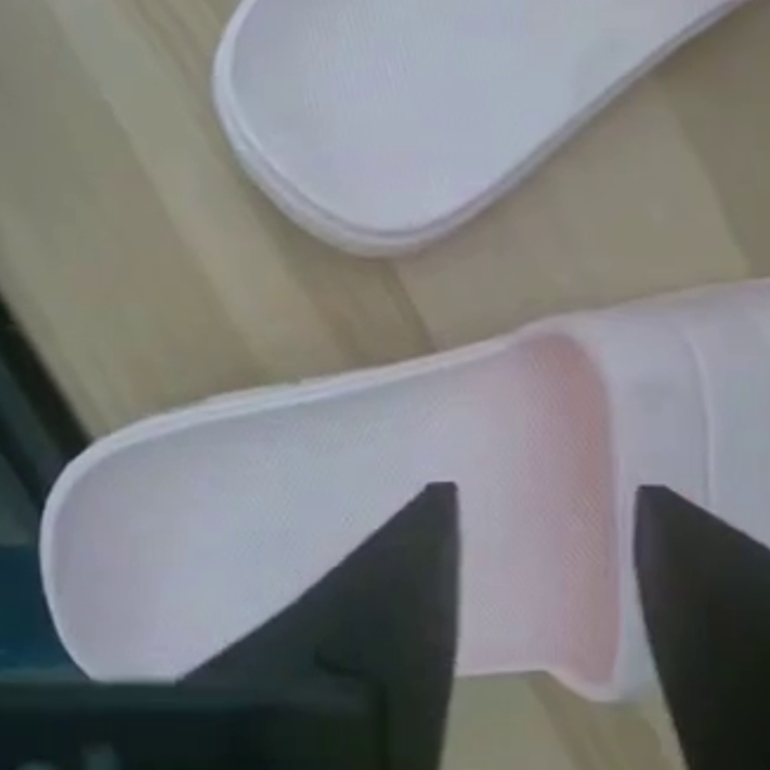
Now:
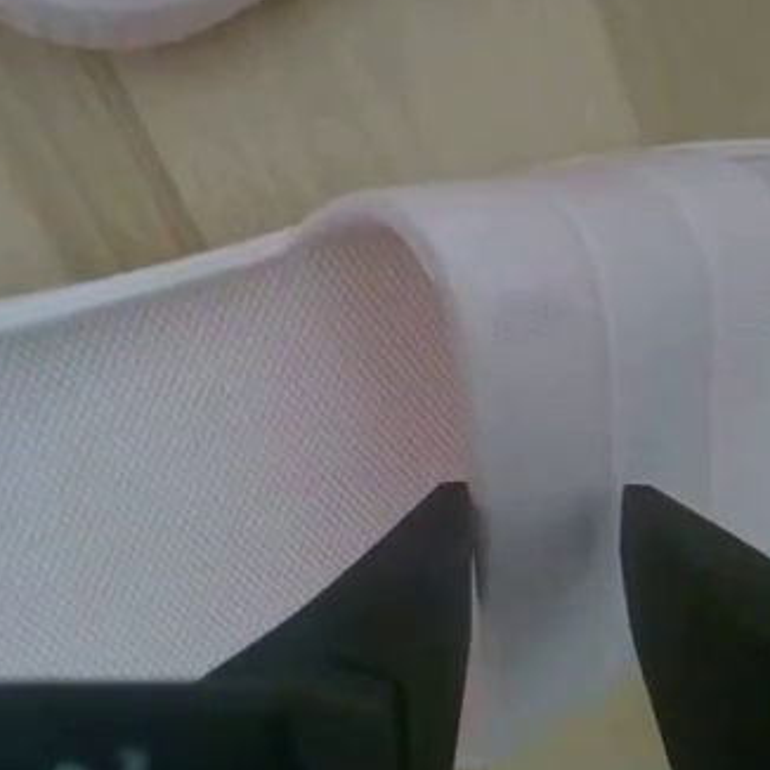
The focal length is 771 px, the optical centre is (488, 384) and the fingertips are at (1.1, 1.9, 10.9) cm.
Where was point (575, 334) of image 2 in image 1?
[687, 409]
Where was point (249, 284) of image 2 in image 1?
[477, 371]
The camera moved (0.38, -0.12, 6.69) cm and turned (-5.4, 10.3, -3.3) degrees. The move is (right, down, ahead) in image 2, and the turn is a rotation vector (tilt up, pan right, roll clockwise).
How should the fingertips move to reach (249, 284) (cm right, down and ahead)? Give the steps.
In image 1: (477, 371)
Lens distortion: small
Without the rotation = (477, 371) rotated by (5.4, -10.3, 3.3) degrees = (339, 292)
Disparity in x = 339 − 249 = 90 px
Pixels from centre = 339 − 488 = -149 px
Depth = (focal length × move right − pixels from centre × move ahead) / disparity = (771 × 0.38 − (-149) × 6.69) / 90 = (292.98 − (-996.81)) / 90 = 1289.79 / 90 = 14.3 cm
Right of the camera = (x − centre x) × depth / focal length = (249 − 488) × 14.3 / 771 = -4.4 cm
Down from the camera = (y − centre y) × depth / focal length = (284 − 384) × 14.3 / 771 = -1.9 cm
From the fingertips = (right, down, depth) − fingertips = (-4.4, -1.9, 14.3) − (1.1, 1.9, 10.9) = (-5.5, -3.8, 3.4) cm
Between the fingers? no
